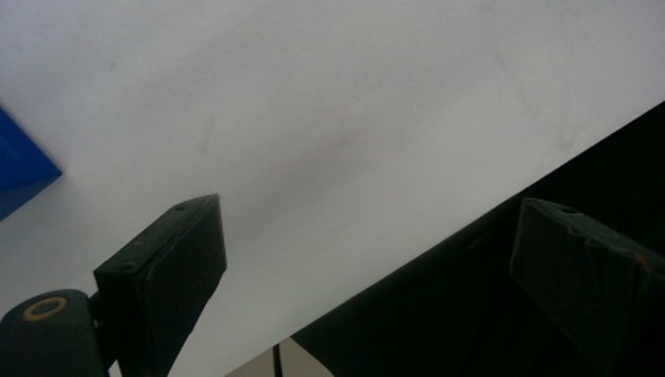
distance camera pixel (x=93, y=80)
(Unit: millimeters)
about 156 mm
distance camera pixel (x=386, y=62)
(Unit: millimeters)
about 170 mm
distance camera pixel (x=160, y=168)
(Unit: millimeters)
about 169 mm
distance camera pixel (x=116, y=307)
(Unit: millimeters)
about 61 mm
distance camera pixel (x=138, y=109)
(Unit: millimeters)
about 161 mm
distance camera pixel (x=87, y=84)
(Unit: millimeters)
about 156 mm
